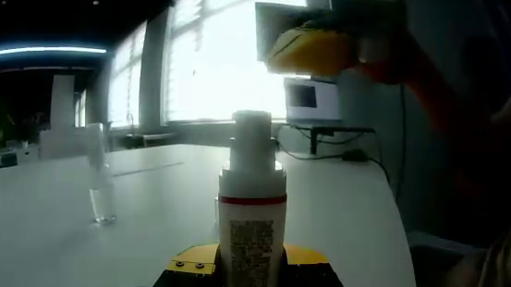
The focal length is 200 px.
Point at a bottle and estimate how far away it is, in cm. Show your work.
Pixel: (251, 191)
Opposite edges: (218, 213), (285, 213)
Size in pixels = 285 - 218 = 67 px
Physical size ≈ 2.7 cm
Depth = focal length × physical size / size in pixels = 200 × 2.7 / 67 = 8.1 cm
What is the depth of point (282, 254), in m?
0.085
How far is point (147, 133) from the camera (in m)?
2.401
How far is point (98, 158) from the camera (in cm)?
18.6
